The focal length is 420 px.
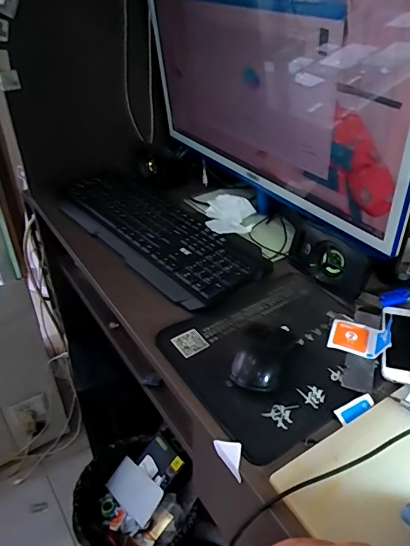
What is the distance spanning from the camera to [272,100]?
41.82 inches

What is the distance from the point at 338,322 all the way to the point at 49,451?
98.1 cm

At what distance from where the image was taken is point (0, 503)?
1075 mm

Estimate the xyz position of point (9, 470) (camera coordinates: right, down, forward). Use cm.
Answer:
(-53.1, 53.7, 114.4)

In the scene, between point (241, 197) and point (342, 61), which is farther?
point (342, 61)

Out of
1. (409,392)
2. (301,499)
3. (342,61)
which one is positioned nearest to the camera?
(301,499)

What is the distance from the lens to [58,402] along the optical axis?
1.127 meters

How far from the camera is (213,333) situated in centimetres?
53.5

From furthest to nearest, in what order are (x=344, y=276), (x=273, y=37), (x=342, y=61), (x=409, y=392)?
(x=342, y=61)
(x=273, y=37)
(x=344, y=276)
(x=409, y=392)

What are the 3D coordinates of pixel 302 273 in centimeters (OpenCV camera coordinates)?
(14.6, 0.1, 63.3)

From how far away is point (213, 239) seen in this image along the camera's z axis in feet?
2.207

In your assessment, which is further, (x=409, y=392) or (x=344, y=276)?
(x=344, y=276)

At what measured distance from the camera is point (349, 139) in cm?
51.8

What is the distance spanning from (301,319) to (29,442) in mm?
911

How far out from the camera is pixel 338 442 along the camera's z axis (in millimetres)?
408

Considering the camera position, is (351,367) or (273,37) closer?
(351,367)

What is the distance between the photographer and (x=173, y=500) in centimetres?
88.2

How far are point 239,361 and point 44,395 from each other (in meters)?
0.798

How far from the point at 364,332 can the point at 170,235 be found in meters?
0.329

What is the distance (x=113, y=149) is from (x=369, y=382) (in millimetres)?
1046

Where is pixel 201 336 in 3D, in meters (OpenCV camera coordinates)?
(-0.005, 0.080, 0.532)

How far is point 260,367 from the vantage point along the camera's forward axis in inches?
18.39

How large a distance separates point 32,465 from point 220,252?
910 millimetres
